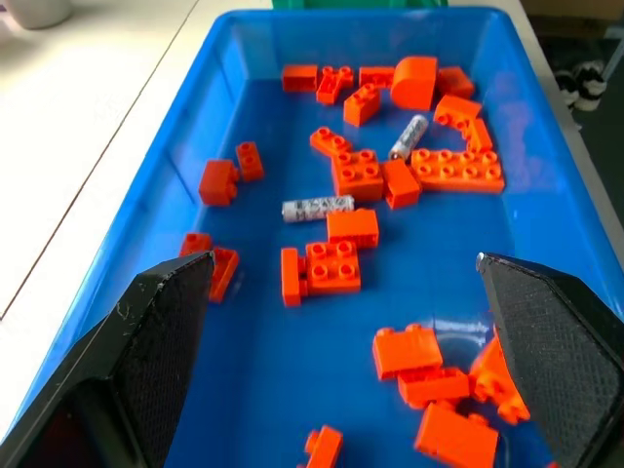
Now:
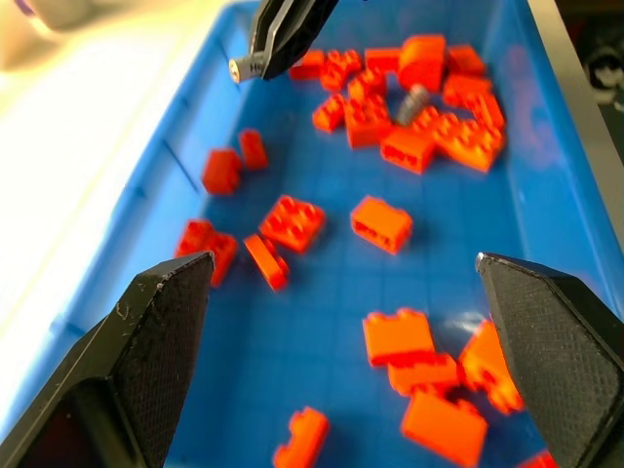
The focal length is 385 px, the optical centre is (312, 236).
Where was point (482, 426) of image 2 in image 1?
[493, 437]
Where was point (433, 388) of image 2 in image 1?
[444, 400]
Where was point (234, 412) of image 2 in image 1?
[243, 432]
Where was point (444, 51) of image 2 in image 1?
[436, 72]
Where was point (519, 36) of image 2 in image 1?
[509, 61]
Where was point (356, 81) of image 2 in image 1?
[351, 98]
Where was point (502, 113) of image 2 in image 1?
[491, 137]
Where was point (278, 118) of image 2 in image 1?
[273, 130]
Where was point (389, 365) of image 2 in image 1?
[399, 378]
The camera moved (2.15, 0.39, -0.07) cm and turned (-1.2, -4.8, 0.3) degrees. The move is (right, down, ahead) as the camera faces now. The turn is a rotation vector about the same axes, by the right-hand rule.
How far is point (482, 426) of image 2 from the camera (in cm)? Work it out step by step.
Same point in image 1: (493, 437)
Lens distortion: small
With the camera's turn undone = (493, 437) rotated by (1.2, 4.8, -0.3) degrees = (533, 434)
Disparity in x = 533 - 482 = 51 px
Pixels from centre = 533 - 312 = 221 px
Depth = (focal length · move right - pixels from centre · move ahead) / disparity = (385 · 2.15 - 221 · (-0.07)) / 51 = (827.75 - (-15.47)) / 51 = 843.22 / 51 = 16.5 cm
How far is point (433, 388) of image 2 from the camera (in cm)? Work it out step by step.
Same point in image 1: (444, 400)
Lens distortion: small
With the camera's turn undone = (444, 400) rotated by (1.2, 4.8, -0.3) degrees = (481, 395)
Disparity in x = 481 - 433 = 48 px
Pixels from centre = 481 - 312 = 169 px
Depth = (focal length · move right - pixels from centre · move ahead) / disparity = (385 · 2.15 - 169 · (-0.07)) / 48 = (827.75 - (-11.83)) / 48 = 839.58 / 48 = 17.5 cm
